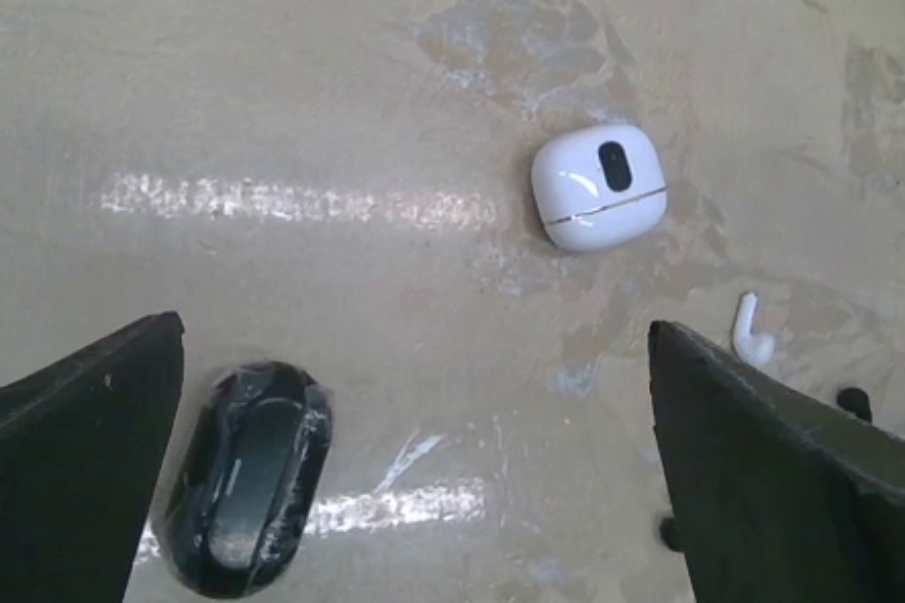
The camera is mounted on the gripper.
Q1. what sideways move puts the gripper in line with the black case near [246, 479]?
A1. 5.1 centimeters left to line up with the black case near [246, 479].

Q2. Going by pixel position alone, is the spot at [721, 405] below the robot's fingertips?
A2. Yes.

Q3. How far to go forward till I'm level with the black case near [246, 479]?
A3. 1.1 centimeters forward.

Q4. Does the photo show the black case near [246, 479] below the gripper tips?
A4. Yes.

